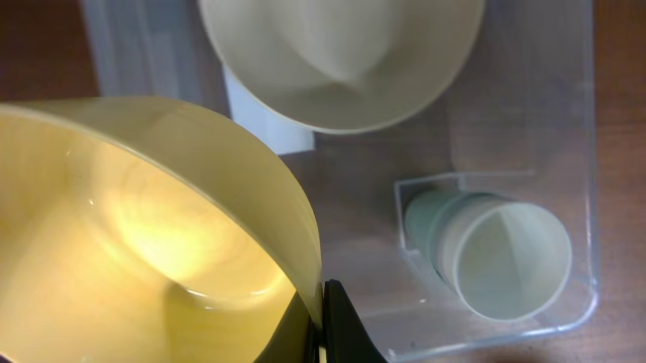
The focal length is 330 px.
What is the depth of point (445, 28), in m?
0.251
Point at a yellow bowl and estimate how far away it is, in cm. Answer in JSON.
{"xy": [131, 232], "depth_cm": 13.7}
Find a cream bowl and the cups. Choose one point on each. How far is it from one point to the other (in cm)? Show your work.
Cream bowl: pixel (343, 55), depth: about 28.8 cm
Cups: pixel (505, 257), depth: about 20.3 cm
Gap in the image plane: about 18.5 cm
Depth gap = 28.8 - 20.3 = 8.5 cm
Straight-line distance = sqrt(gap in the image plane^2 + depth gap^2) = sqrt(18.5^2 + 8.5^2) = 20.4 cm
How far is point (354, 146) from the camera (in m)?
0.320
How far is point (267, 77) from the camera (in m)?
0.267
